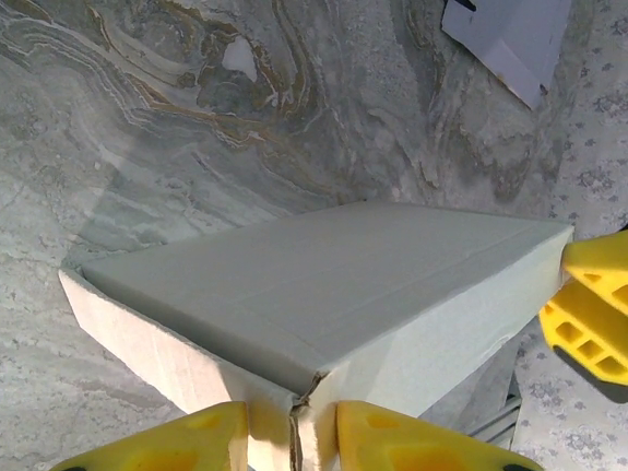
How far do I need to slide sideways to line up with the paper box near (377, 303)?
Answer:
0.9 in right
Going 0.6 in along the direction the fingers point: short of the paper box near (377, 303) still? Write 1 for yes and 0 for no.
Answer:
1
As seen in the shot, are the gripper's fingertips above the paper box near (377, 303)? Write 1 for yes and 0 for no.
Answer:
0
